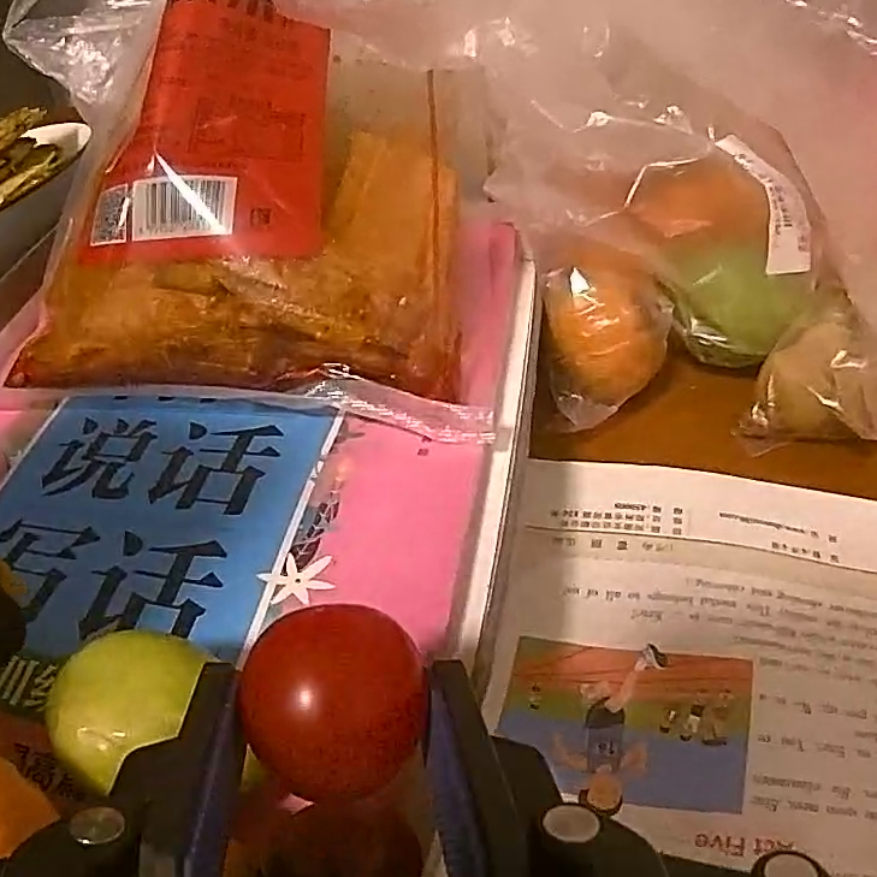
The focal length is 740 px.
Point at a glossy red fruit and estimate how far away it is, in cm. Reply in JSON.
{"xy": [335, 680], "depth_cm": 10.5}
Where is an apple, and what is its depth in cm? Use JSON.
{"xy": [120, 695], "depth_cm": 13.5}
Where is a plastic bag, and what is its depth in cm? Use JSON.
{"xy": [268, 229], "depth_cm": 21.9}
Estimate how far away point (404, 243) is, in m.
0.225
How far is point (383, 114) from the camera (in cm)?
23.5
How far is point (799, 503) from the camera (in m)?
0.188
